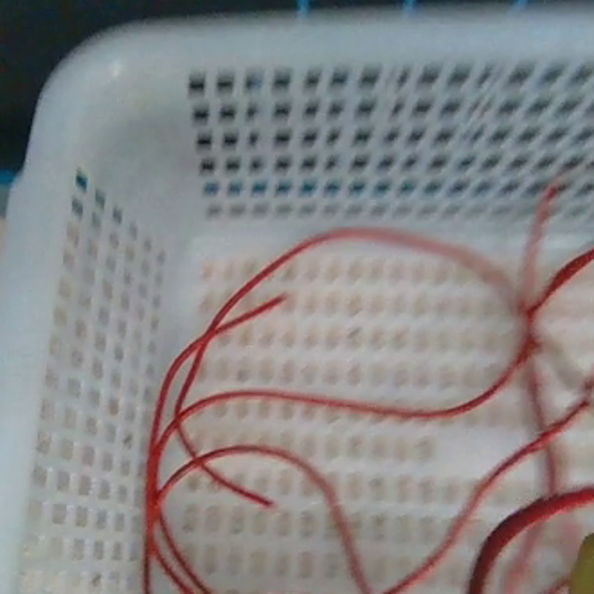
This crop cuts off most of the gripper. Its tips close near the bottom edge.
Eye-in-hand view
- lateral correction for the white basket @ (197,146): left
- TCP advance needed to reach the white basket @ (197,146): 21 centimeters
